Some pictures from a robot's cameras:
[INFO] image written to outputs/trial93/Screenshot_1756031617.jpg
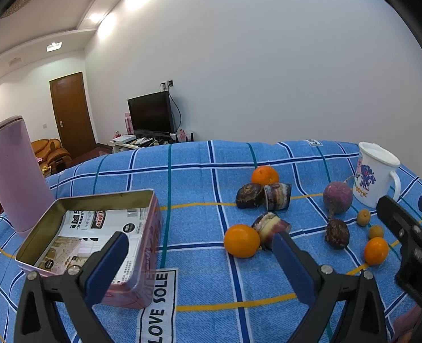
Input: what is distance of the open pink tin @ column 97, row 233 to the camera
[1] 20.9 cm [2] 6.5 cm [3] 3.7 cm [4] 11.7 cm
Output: 1
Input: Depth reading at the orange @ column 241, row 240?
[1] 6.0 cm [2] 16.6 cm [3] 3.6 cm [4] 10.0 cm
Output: 2
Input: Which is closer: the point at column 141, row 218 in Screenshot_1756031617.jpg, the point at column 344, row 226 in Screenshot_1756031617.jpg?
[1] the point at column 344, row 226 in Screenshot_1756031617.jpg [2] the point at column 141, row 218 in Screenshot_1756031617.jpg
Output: 1
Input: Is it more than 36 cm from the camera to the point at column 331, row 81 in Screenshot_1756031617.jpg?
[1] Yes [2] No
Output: 1
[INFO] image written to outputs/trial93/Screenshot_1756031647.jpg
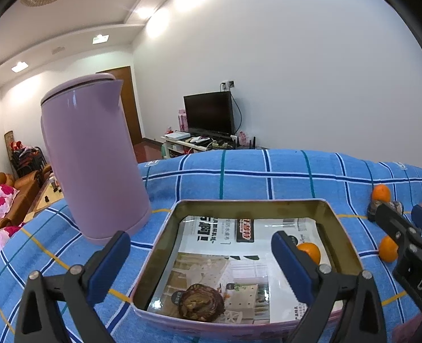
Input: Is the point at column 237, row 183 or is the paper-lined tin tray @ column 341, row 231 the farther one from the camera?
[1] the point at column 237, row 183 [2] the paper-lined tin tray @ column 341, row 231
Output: 1
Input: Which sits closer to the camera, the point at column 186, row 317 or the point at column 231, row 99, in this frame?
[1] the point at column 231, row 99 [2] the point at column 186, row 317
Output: 2
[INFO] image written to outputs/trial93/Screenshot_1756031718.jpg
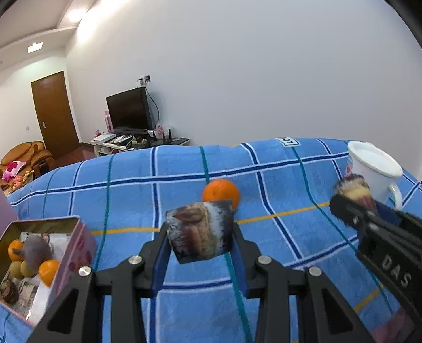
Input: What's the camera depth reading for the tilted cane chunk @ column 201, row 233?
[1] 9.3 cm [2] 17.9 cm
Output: 1
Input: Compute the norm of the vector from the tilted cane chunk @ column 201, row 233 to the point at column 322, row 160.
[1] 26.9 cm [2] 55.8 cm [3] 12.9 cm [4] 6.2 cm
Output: 1
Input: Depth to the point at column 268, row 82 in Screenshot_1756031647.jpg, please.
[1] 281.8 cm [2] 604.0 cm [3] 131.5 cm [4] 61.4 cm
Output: 3
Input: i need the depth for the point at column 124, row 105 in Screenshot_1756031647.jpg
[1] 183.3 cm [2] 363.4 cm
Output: 2
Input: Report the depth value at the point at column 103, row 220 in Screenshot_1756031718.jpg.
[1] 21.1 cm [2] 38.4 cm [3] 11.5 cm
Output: 1
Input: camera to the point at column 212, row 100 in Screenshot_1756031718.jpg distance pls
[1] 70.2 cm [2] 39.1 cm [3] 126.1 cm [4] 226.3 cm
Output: 3
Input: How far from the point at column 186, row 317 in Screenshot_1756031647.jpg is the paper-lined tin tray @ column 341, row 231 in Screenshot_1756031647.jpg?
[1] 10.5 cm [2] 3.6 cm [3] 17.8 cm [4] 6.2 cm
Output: 3
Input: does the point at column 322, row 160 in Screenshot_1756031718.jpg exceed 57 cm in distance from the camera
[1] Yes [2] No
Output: 2
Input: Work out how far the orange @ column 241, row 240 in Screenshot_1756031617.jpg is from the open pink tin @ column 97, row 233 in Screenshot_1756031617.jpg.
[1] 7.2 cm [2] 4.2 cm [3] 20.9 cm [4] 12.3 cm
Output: 3
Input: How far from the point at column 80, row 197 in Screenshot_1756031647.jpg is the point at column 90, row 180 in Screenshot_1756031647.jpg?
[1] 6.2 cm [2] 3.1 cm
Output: 2
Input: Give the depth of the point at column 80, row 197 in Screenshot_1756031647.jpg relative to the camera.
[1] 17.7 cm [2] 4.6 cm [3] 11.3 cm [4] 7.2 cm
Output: 1
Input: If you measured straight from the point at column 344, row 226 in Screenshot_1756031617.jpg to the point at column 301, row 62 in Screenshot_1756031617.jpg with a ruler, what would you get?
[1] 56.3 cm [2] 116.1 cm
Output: 2
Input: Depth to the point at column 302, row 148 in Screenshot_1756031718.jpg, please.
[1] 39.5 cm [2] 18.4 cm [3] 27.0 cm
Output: 3
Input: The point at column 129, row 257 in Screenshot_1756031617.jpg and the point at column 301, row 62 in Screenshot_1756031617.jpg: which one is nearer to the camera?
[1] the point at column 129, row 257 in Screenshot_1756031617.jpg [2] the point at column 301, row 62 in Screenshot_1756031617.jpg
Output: 1
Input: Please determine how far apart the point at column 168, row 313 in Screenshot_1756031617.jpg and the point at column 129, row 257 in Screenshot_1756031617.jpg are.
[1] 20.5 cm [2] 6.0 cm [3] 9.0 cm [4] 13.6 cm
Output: 3
